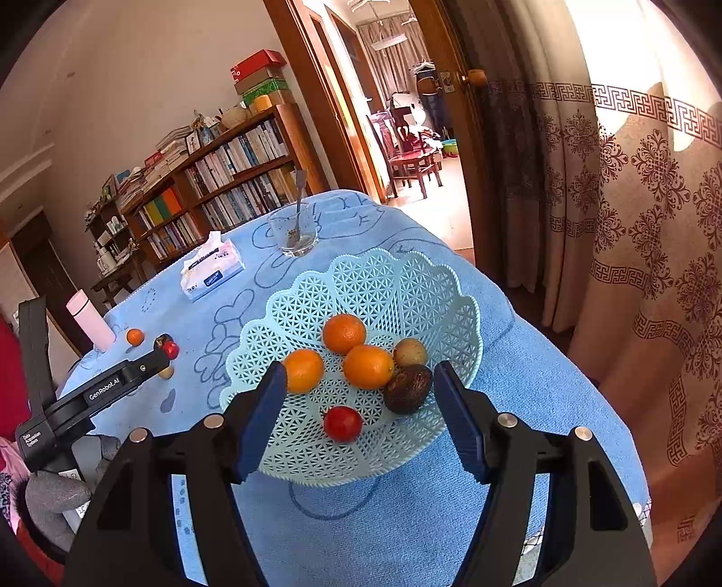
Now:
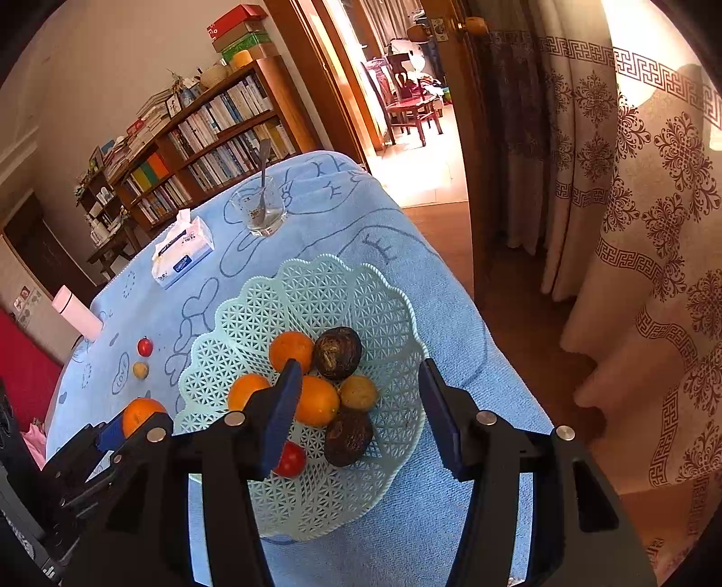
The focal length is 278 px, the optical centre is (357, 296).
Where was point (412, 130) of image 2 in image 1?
[413, 183]
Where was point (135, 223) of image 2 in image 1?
[144, 256]
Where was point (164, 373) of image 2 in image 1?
[193, 371]
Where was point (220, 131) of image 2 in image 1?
[236, 172]
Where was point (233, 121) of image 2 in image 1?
[249, 164]
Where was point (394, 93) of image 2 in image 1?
[396, 146]
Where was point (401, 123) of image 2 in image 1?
[402, 177]
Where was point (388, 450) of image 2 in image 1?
hidden
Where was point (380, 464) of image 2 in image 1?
hidden
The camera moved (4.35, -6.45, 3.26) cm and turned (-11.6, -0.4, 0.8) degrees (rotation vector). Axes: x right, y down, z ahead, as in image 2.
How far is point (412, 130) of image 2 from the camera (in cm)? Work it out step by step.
Same point in image 1: (413, 183)
Lens distortion: too large to triangulate
Depth by eye ≈ 251.1 cm
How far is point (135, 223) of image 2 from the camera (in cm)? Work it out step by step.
Same point in image 1: (144, 256)
Lens distortion: too large to triangulate
Depth by eye ≈ 166.1 cm
